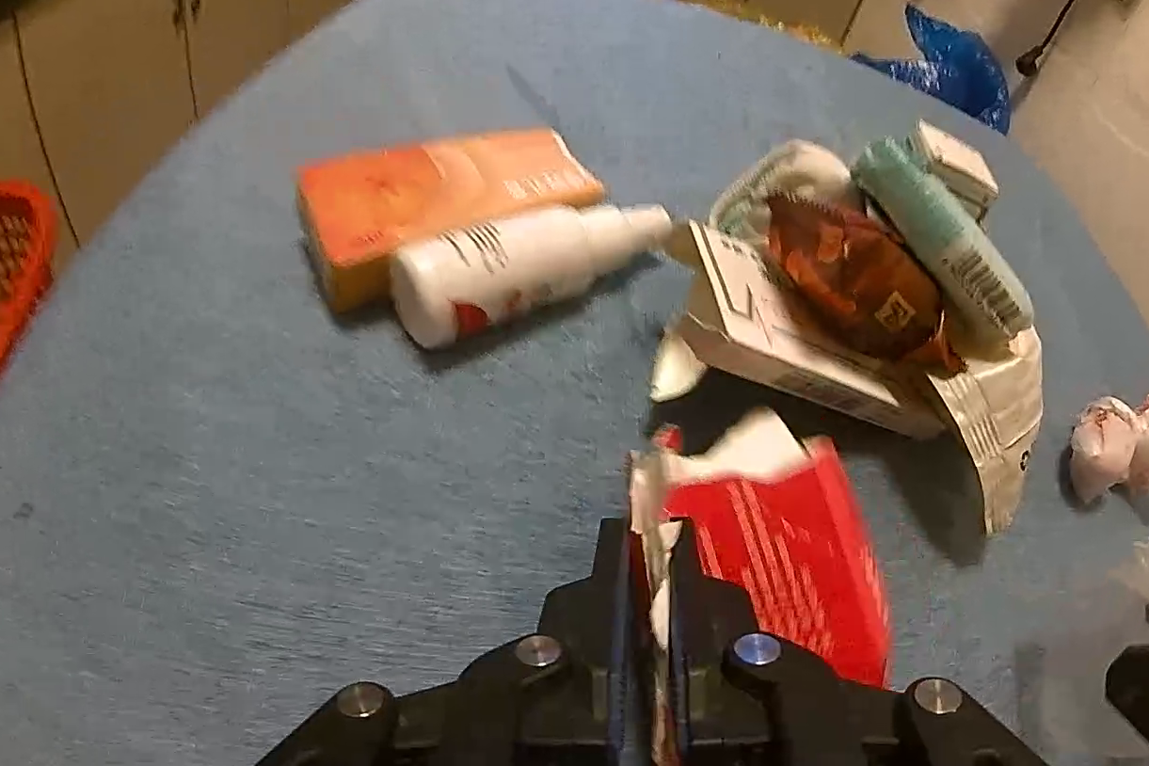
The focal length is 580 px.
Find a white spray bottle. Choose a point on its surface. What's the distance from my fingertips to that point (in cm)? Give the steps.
Where the fingertips would meet: pixel (645, 534), depth ~ 13.1 cm
White spray bottle: pixel (520, 266), depth ~ 16.3 cm
Ahead = object depth - fingertip depth = 16.3 - 13.1 = 3.2 cm
Right of the fingertips ~ -3.6 cm
Down from the fingertips ~ -6.9 cm
Distance = sqrt(ahead**2 + right**2 + down**2) = sqrt(3.2**2 + (-3.6)**2 + (-6.9)**2) = 8.4 cm
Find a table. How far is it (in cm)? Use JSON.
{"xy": [181, 438], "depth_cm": 12.2}
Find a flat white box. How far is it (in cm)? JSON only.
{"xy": [773, 334], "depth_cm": 15.6}
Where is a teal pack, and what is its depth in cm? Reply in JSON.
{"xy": [942, 229], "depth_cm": 15.5}
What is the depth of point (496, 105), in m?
0.26
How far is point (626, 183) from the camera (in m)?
0.25
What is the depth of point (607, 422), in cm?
16.7
